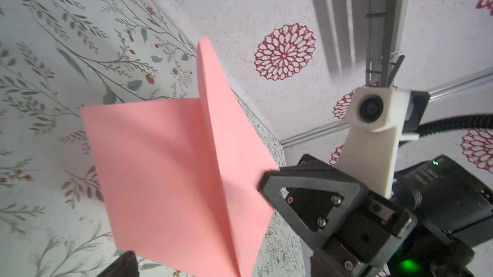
<question>L/R offset to the paper at 188,221 from the tips, in mm? Tell me briefly.</question>
<answer>Just about 28 millimetres left.</answer>
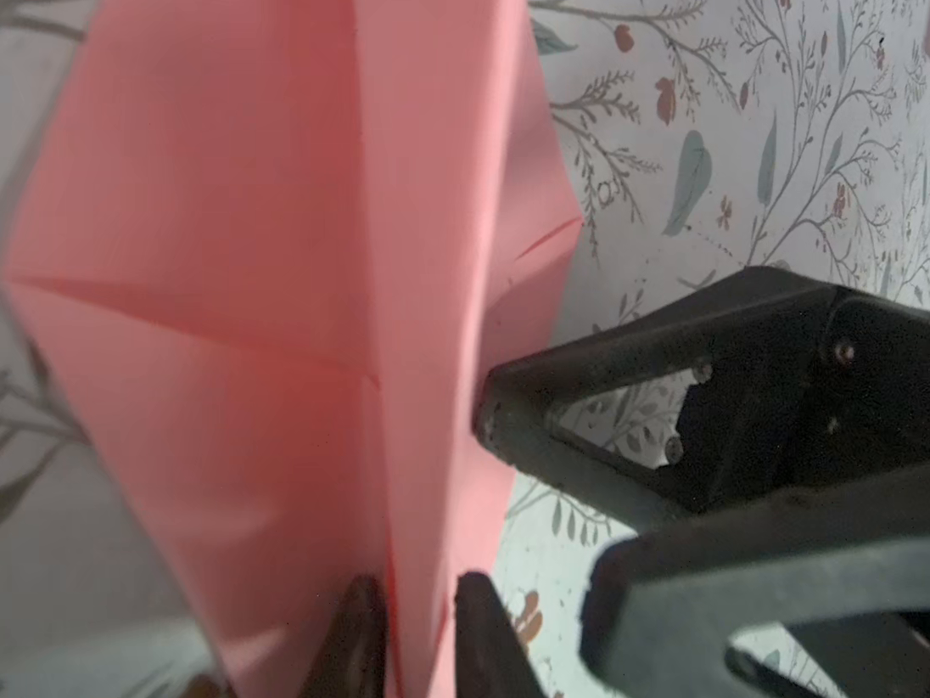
<question>L/R offset to the pink paper at 215,146 from the tips, in mm? Tell me briefly.</question>
<answer>Just about 27 millimetres left.</answer>
